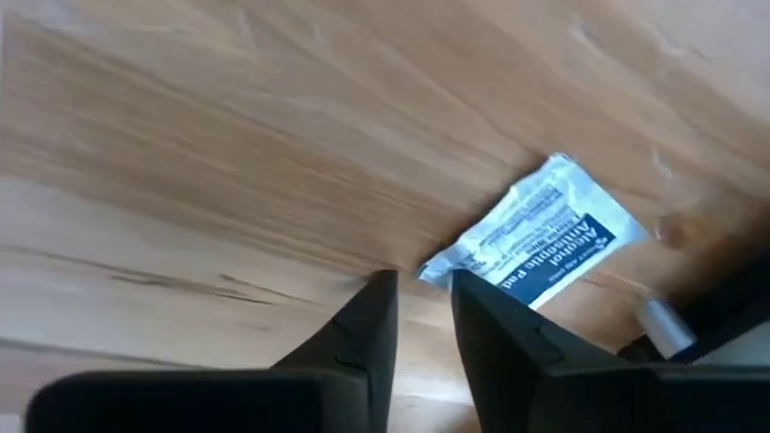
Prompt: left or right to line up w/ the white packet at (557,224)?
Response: It's right for the white packet at (557,224).

